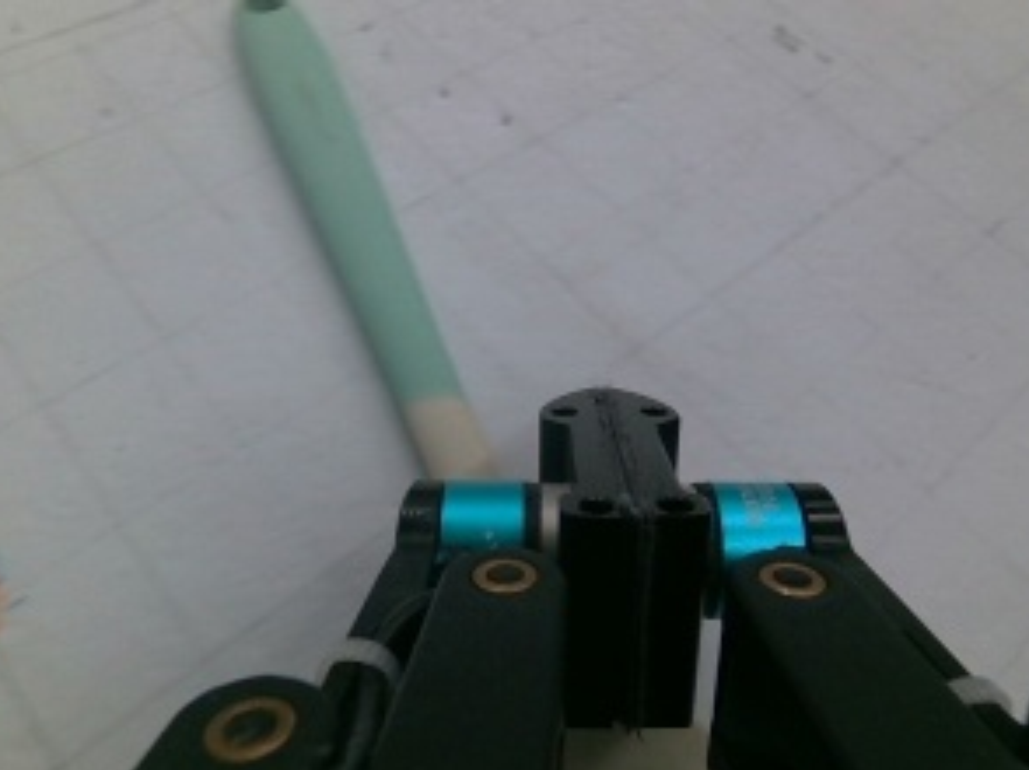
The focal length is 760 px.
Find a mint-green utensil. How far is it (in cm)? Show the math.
Position in the image: (348, 211)
Opposite edges: (326, 254), (397, 225)
Size in pixels = sqrt((397 - 326)^2 + (254 - 225)^2) = 77 px
Physical size ≈ 1.4 cm
Distance = focal length * physical size / size in pixels = 760 * 1.4 / 77 = 13.8 cm
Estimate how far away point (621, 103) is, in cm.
16.0
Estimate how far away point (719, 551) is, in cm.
7.9
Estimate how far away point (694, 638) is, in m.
0.077
